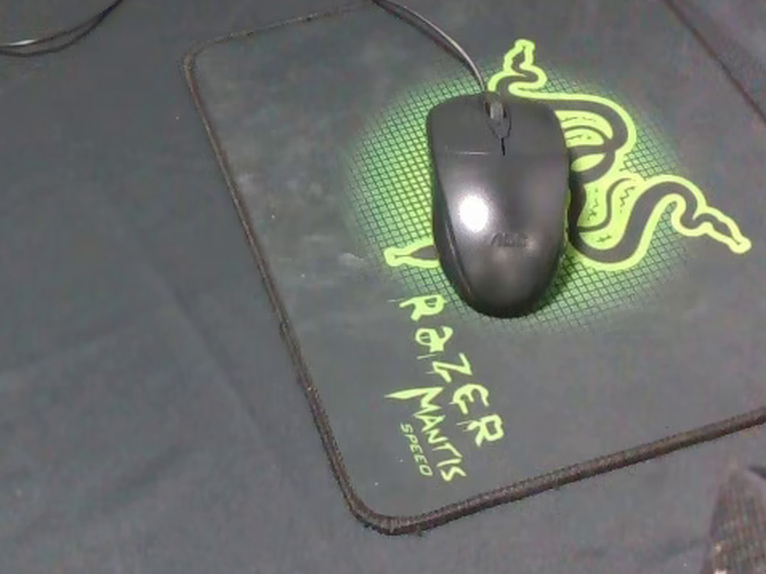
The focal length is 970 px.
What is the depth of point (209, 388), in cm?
39.5
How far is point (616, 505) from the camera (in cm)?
36.1
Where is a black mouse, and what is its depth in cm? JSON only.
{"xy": [500, 161], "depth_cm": 40.2}
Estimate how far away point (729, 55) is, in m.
0.474
